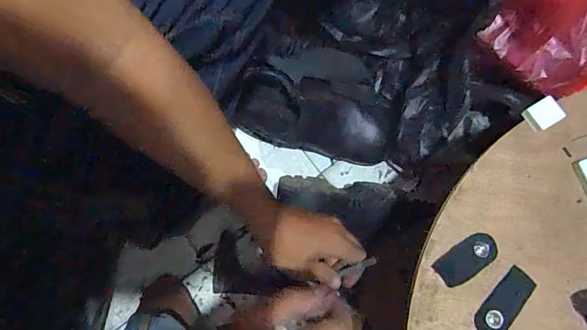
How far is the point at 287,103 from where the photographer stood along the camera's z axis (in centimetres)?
67.2

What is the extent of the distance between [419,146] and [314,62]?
0.222 meters

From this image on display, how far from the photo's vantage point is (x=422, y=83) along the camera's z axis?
1.950ft

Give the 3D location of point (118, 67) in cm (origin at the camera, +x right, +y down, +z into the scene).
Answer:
(-10.8, -6.0, 25.3)

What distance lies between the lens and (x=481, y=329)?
34.1cm

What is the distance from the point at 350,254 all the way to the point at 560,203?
8.13 inches

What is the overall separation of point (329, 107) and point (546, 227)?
1.219 ft

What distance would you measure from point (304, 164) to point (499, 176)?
0.388m

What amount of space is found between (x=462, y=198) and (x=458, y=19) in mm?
359

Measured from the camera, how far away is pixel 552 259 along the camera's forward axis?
0.355 metres

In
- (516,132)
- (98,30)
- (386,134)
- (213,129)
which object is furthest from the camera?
(386,134)

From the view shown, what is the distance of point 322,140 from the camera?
0.696 metres

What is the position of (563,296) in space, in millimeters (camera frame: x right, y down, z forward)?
(227, 111, 345)

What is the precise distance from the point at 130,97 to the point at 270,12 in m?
0.449

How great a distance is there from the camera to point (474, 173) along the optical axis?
371mm

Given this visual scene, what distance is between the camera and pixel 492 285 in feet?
1.142

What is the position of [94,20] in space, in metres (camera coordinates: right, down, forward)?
(-0.112, -0.082, 0.233)

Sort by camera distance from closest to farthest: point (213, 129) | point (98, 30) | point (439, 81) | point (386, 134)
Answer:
point (98, 30) < point (213, 129) < point (439, 81) < point (386, 134)

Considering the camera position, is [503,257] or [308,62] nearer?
[503,257]

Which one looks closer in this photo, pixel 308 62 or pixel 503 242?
pixel 503 242

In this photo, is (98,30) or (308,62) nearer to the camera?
(98,30)

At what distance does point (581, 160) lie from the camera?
14.47 inches

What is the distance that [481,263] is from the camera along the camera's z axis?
0.349 m
